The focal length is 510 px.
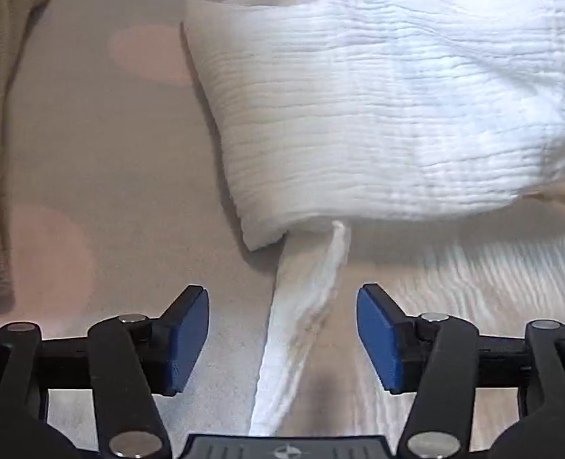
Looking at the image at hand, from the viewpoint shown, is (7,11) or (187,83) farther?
(187,83)

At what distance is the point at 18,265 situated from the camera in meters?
0.192

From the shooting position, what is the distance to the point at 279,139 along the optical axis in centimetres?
23.9

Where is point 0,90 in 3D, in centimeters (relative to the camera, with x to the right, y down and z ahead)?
(-12.7, -5.9, 19.7)

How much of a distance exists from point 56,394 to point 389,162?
6.72 inches

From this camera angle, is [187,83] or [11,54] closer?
[11,54]

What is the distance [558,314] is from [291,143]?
17.8 centimetres

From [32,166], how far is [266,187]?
0.114m

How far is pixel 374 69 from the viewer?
0.797 feet

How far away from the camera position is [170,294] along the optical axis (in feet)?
0.682

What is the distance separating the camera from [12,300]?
0.601ft

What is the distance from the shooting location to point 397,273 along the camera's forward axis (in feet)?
0.800

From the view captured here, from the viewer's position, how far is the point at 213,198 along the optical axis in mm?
245

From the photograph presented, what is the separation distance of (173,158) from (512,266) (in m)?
0.197

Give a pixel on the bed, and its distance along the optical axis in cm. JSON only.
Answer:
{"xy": [120, 144], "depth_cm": 24.9}

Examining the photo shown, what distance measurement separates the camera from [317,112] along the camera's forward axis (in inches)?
9.51

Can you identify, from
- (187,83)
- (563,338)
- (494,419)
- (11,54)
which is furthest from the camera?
(187,83)

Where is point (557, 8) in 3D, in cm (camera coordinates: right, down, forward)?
(12.3, -9.5, 18.6)
